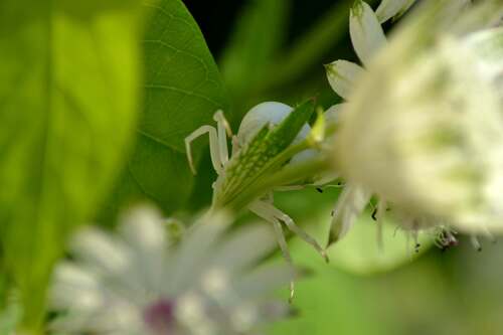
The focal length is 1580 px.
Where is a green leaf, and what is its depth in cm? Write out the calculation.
Pixel: (262, 157)
Endpoints: (214, 203), (313, 102)
Size in pixels = sqrt((313 - 214)**2 + (203 - 102)**2) = 141 px
Actual size ~ 1.3 cm
Depth = focal length * actual size / size in pixels = 1580 * 1.3 / 141 = 14.6 cm
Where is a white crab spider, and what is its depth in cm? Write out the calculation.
Pixel: (241, 140)
Endpoints: (221, 112), (292, 291)
Size in pixels = sqrt((292 - 221)**2 + (291 - 112)**2) = 193 px
Actual size ~ 1.9 cm
Depth = focal length * actual size / size in pixels = 1580 * 1.9 / 193 = 15.6 cm
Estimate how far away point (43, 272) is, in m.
0.121
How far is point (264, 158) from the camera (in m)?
0.140
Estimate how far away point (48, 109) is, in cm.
12.2
